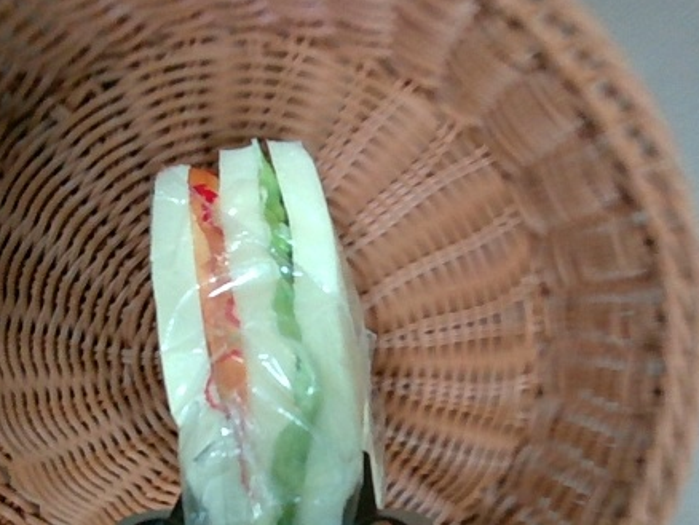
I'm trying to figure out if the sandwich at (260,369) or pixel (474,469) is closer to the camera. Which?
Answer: The sandwich at (260,369).
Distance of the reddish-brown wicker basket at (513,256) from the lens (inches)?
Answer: Around 8.5in.
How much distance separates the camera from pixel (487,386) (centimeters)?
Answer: Around 22.3cm.
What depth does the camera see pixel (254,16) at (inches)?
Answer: Around 7.9in.
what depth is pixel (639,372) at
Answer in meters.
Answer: Around 0.189m.
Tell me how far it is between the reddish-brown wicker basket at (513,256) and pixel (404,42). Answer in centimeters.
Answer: Around 8.1cm.
